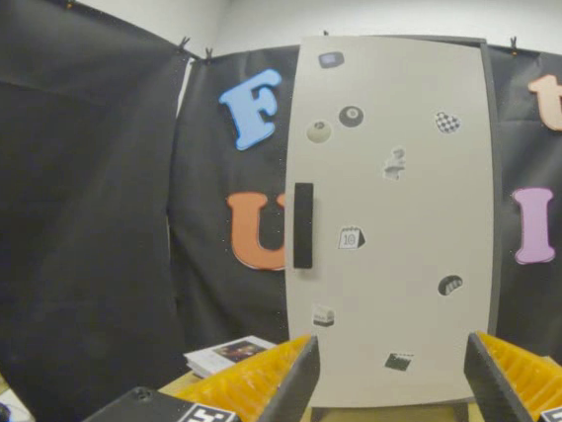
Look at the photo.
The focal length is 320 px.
Which one is closer to the lens, the spot at pixel column 525, row 186 or the spot at pixel column 116, row 129, in this image? Reply in plain English.
Between the spot at pixel column 116, row 129 and the spot at pixel column 525, row 186, the nearer to the camera turns out to be the spot at pixel column 525, row 186.

Let me check the distance from the spot at pixel column 263, row 310 to the spot at pixel column 155, row 75. (in metres) Reply in plain English.
The segment joining the spot at pixel column 263, row 310 and the spot at pixel column 155, row 75 has a length of 1.141 metres.

Please tell me the depth of the spot at pixel column 263, row 310 as seen from the camera. (in metres) Reply in plain English.
The distance from the camera to the spot at pixel column 263, row 310 is 1.159 metres.

What's the distance to the spot at pixel column 155, row 75 from the camera position? (in metres) Reply in plain English.
The depth of the spot at pixel column 155, row 75 is 1.163 metres.

